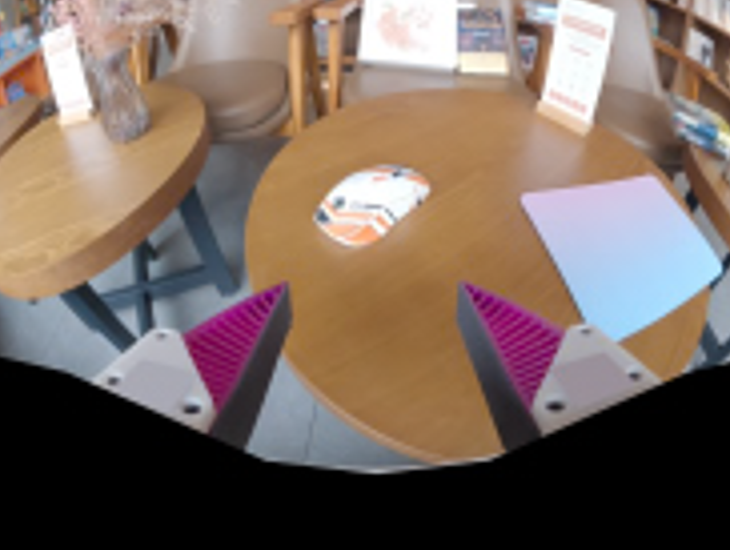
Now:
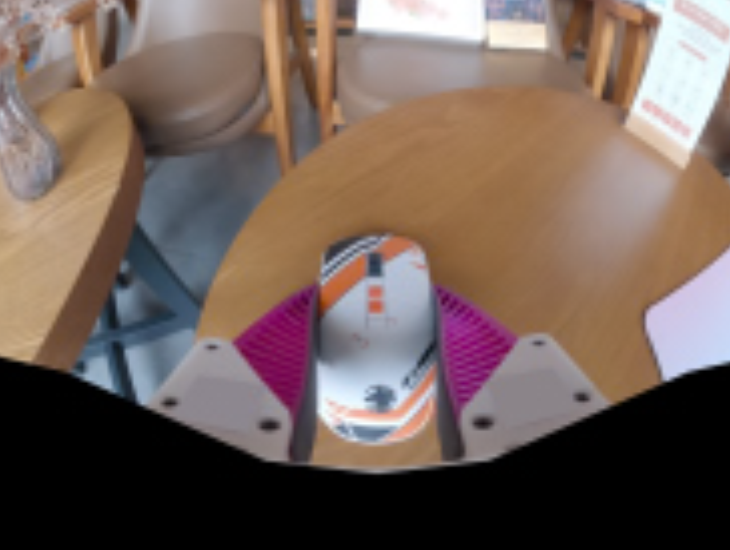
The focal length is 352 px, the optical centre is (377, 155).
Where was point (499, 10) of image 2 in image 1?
[469, 44]
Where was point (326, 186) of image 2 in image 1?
[332, 130]
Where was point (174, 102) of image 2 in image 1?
[219, 102]
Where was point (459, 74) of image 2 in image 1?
[432, 90]
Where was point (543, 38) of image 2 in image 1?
[503, 64]
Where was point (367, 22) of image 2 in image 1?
[366, 54]
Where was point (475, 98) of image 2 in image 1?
[428, 94]
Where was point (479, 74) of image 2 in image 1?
[447, 90]
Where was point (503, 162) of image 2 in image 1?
[436, 123]
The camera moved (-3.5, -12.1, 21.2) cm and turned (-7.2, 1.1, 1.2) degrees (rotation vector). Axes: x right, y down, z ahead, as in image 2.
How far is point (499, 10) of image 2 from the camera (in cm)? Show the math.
In image 1: (469, 44)
Lens distortion: too large to triangulate
Depth ≈ 72.5 cm
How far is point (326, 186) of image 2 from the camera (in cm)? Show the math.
In image 1: (332, 130)
Lens distortion: small
Without the rotation = (332, 130) rotated by (7.2, -1.1, -1.2) degrees = (323, 86)
Disparity in y = 86 − 186 = -100 px
Pixels from centre = 86 − 155 = -69 px
Depth = (focal length × move down − pixels from centre × move ahead) / disparity = (352 × (-12.1) − (-69) × 21.2) / (-100) = (-4259.2 − (-1462.8)) / (-100) = -2796.4 / (-100) = 28.0 cm
